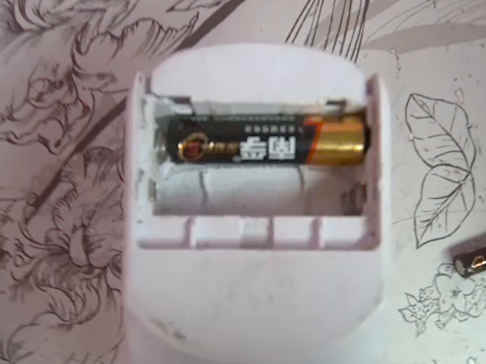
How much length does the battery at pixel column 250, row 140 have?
4.6 centimeters

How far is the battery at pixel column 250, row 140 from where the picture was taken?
9.4 centimeters

